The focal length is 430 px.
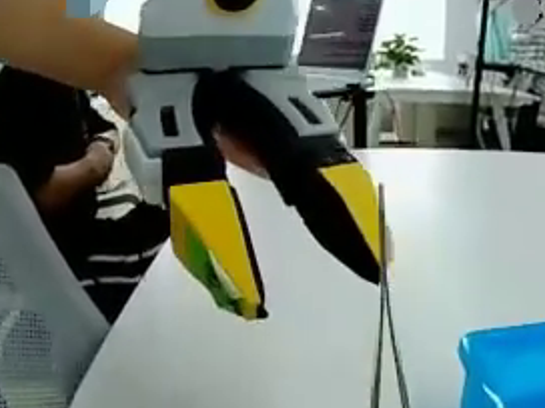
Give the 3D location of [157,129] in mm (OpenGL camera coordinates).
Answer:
(-47, 30, -164)

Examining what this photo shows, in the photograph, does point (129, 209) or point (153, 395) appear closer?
point (153, 395)

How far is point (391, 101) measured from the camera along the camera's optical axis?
2.209 m

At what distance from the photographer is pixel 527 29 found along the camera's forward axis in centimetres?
160.0

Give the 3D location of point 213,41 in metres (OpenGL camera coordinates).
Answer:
(-0.031, 0.076, -0.189)

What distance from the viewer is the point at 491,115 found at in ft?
6.955

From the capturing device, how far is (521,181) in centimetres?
57.7

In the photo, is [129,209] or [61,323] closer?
[61,323]

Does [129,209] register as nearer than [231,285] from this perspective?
No

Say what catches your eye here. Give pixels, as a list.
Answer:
- tweezers [387, 351]

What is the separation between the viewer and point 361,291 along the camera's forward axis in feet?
1.093

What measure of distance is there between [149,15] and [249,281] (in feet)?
0.422

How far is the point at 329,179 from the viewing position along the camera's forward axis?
15.9cm

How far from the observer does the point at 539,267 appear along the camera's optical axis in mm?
334

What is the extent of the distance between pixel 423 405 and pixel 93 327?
0.844ft

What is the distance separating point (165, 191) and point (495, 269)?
313mm

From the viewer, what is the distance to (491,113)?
2103 mm

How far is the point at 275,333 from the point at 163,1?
0.745ft
